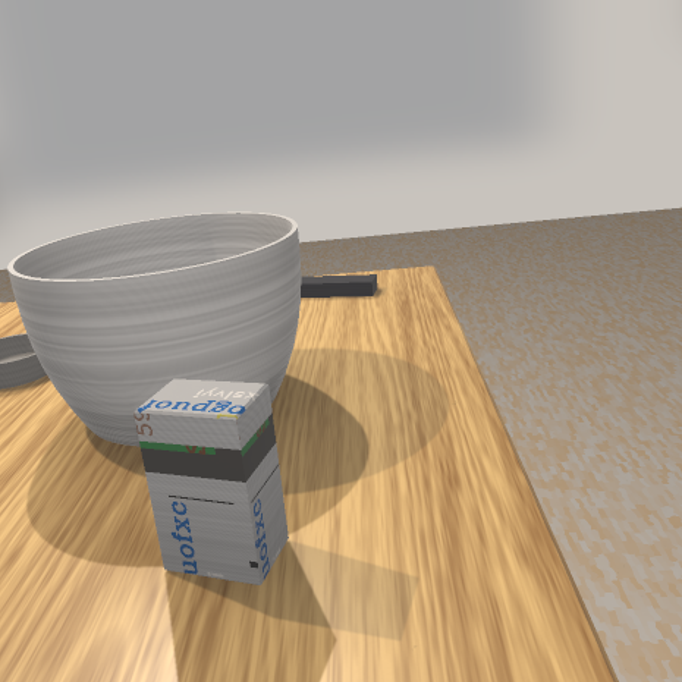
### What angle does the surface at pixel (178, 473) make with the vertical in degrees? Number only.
0

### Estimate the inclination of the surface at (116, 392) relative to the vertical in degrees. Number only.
16

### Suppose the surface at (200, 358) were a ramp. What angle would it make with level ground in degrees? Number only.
78

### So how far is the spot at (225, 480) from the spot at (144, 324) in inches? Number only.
3.6

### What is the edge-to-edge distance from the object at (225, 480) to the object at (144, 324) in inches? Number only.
1.9

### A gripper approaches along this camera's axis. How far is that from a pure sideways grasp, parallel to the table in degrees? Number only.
20

